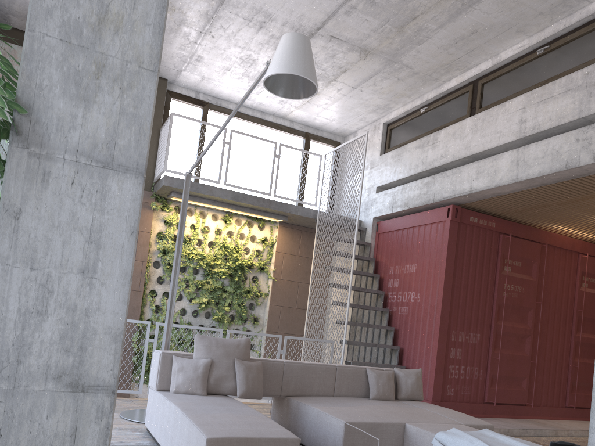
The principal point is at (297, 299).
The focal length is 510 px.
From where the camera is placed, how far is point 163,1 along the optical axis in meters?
1.74

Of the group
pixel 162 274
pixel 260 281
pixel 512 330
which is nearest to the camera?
pixel 512 330

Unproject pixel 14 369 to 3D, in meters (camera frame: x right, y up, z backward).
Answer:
(-0.86, -0.21, -1.55)

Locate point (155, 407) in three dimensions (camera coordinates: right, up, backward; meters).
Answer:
(-1.26, -0.96, -4.54)

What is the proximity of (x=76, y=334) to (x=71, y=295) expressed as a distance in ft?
0.42

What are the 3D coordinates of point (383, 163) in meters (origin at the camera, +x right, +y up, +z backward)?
(1.53, 2.43, -9.07)

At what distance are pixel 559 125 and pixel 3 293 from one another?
6179mm

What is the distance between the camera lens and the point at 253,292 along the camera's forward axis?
9.52 m

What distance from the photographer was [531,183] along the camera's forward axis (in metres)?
6.34

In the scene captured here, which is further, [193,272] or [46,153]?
[193,272]

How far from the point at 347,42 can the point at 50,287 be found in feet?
21.8

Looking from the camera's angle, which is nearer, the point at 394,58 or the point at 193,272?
the point at 394,58

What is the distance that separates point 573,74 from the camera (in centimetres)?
580

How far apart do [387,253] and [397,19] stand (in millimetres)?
3653

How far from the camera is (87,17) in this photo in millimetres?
1633

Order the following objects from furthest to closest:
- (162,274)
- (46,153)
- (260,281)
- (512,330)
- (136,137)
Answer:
1. (260,281)
2. (162,274)
3. (512,330)
4. (136,137)
5. (46,153)

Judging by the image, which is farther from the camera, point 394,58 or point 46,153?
point 394,58

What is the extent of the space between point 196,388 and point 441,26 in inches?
212

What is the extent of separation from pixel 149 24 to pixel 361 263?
776 centimetres

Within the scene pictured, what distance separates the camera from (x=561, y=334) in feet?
28.2

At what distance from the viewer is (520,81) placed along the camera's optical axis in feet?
21.7

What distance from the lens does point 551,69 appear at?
6207 millimetres

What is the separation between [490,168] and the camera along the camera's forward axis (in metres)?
6.75
